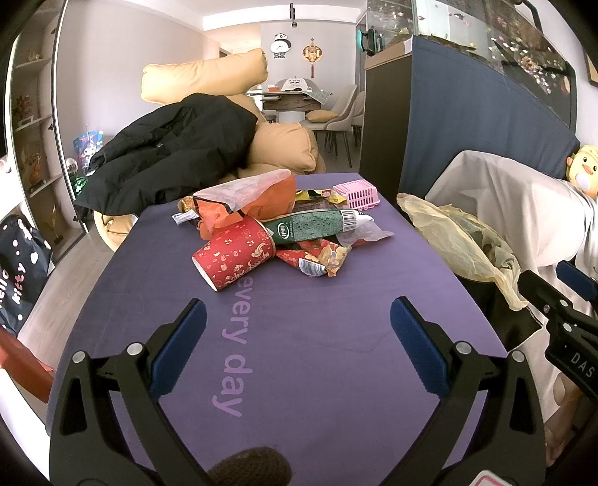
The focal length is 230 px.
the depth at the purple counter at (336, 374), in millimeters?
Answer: Looks like 172 millimeters.
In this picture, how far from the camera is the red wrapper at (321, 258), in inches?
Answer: I'd say 10.9 inches.
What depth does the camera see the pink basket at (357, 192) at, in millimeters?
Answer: 389 millimeters from the camera.
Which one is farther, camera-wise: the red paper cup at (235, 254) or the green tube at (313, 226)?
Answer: The green tube lies farther out.
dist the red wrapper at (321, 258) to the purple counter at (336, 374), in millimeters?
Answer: Looks like 140 millimeters.
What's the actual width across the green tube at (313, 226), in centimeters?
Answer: It measures about 3.8 centimeters.
